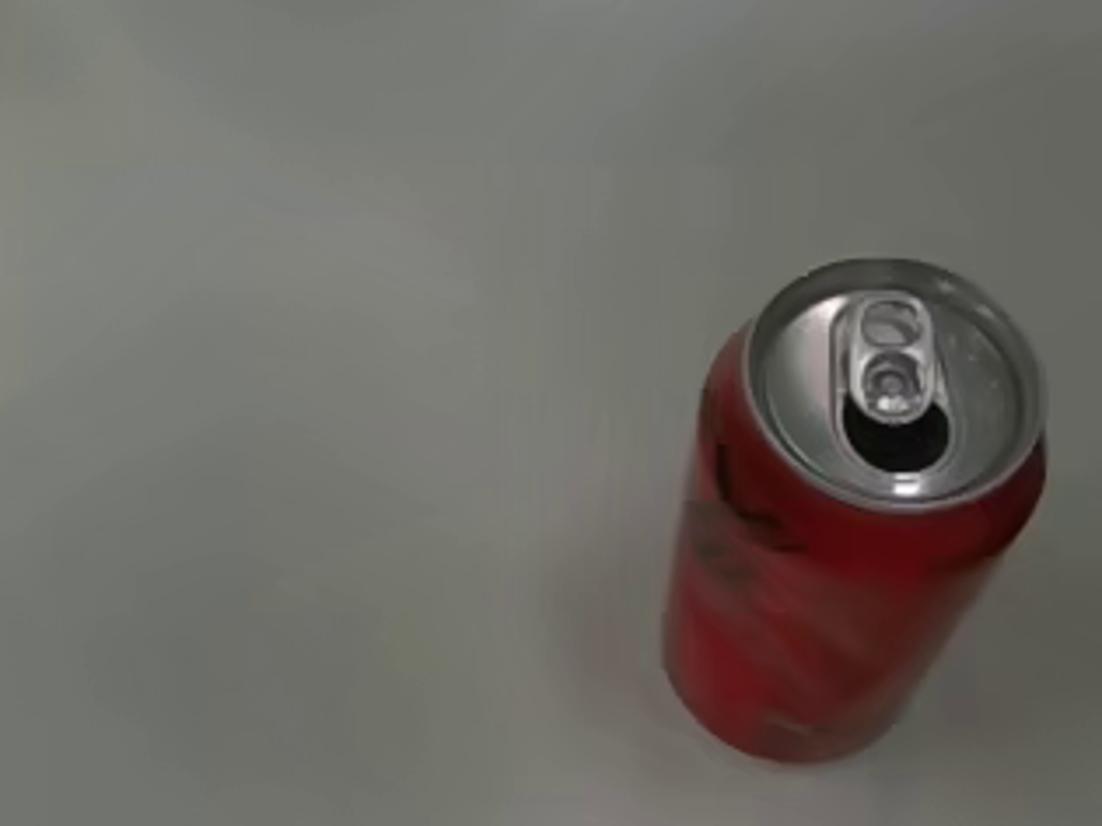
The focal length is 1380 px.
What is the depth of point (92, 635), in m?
0.350
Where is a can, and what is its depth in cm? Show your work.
Pixel: (848, 477)
Edge pixels: (700, 414), (974, 596)
Apparent size = √((974 - 700)² + (596 - 414)²) = 329 px
Physical size ≈ 6.2 cm
Depth = focal length × physical size / apparent size = 1380 × 6.2 / 329 = 26.0 cm
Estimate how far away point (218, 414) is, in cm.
38.0
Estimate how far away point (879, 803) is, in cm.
34.1
